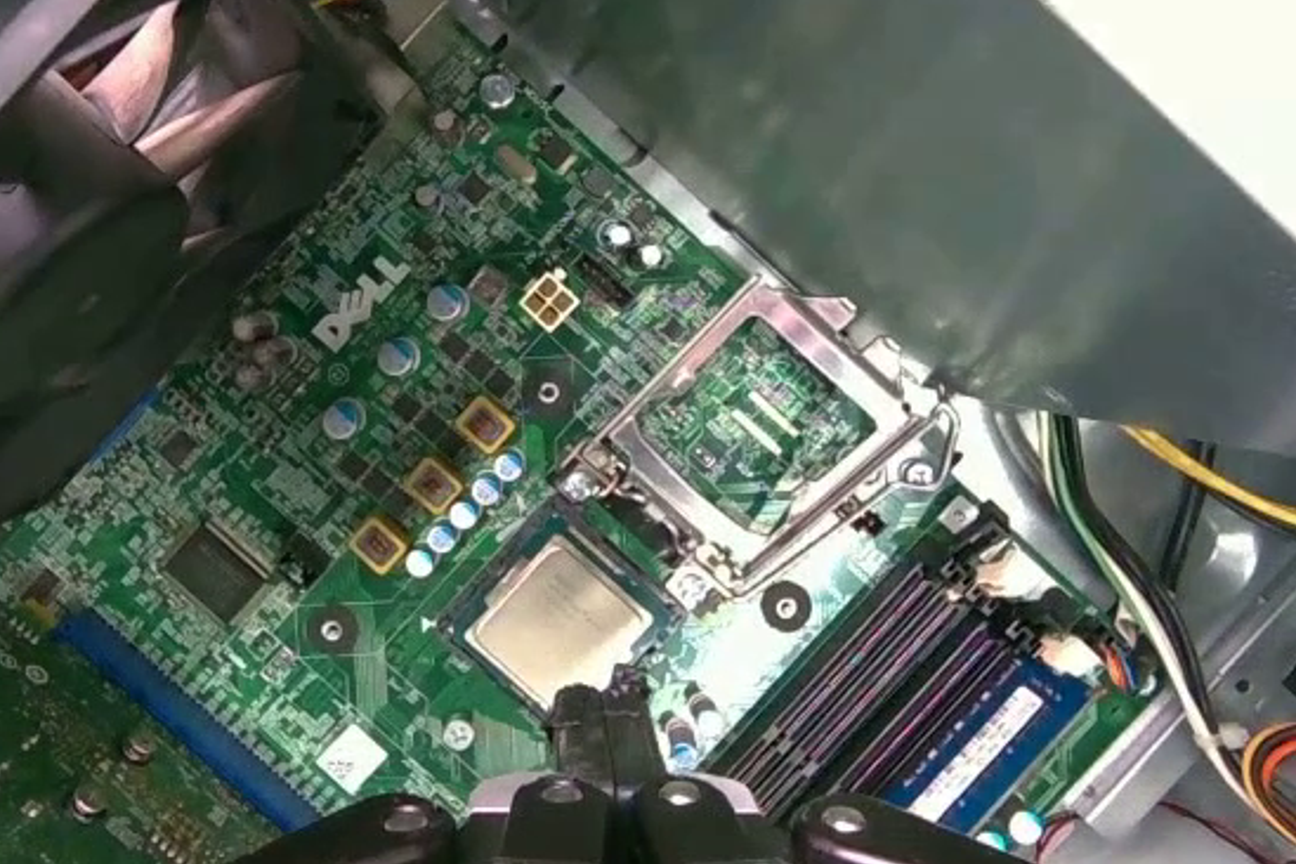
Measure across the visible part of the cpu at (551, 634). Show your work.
Real size ~ 3.3 cm
Opposite edges: (510, 681), (605, 576)
Apparent size = sqrt((605 - 510)**2 + (681 - 576)**2) = 142 px
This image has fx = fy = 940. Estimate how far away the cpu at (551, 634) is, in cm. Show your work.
Distance = focal length * real size / apparent size = 940 * 3.3 / 142 = 21.8 cm
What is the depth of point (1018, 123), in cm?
9.4
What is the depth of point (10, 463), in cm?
14.9
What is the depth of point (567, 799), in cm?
10.9
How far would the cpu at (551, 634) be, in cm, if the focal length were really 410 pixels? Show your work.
Distance = focal length * real size / apparent size = 410 * 3.3 / 142 = 9.5 cm
